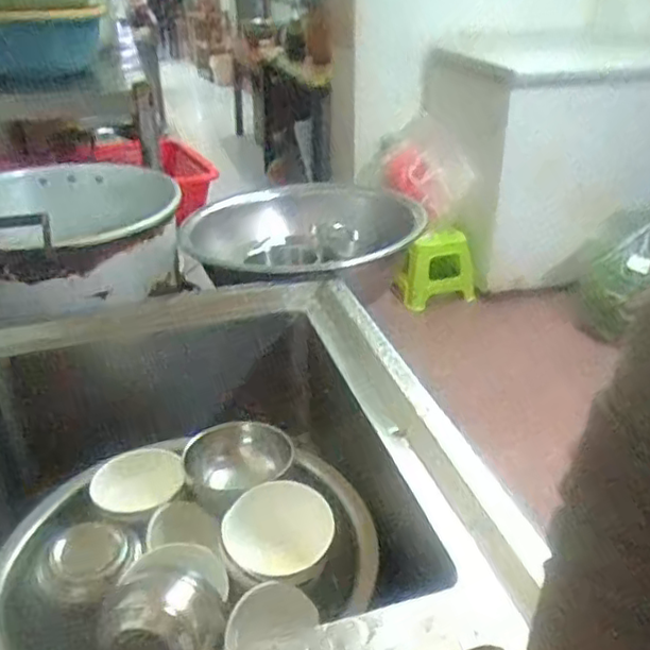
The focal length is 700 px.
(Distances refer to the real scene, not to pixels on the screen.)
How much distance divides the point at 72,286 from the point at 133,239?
0.11 metres

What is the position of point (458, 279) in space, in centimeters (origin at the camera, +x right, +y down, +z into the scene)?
(52.0, -17.6, 270.8)

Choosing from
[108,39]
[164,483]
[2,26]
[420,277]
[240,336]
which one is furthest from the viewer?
[420,277]

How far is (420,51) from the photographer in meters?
2.50

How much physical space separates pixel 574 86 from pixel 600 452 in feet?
8.64

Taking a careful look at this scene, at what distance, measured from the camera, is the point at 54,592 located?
68.1cm

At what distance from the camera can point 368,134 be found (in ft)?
9.30

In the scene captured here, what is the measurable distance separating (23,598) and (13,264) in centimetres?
45.5

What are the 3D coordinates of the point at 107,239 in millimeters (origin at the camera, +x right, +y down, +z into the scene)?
(-302, -119, 968)

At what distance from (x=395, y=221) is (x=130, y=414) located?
24.10 inches

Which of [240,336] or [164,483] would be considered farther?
[240,336]

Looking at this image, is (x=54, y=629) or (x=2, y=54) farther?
(x=2, y=54)

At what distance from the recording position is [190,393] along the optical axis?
3.298ft

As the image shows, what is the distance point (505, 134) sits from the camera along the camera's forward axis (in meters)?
2.56

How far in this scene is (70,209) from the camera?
1.32 m

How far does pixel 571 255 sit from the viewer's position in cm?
277.6

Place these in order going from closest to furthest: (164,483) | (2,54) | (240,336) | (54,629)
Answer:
(54,629) → (164,483) → (240,336) → (2,54)

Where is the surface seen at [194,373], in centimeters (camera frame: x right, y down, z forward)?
(-18.4, 6.8, 98.5)

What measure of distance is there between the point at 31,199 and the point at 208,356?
53.1 centimetres

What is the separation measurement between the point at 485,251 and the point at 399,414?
2.11 metres

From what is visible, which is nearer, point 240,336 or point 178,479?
point 178,479

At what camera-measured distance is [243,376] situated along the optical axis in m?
1.03

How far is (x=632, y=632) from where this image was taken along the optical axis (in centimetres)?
35.4
